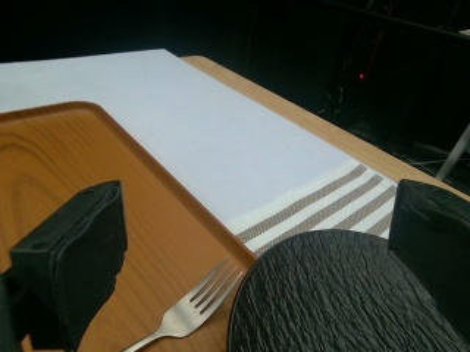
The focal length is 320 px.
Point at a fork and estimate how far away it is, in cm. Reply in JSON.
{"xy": [187, 316], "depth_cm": 21.9}
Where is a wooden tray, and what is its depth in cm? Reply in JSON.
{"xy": [8, 165], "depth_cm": 32.3}
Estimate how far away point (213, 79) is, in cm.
59.3
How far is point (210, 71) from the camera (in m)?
0.667
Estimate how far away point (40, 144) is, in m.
0.360
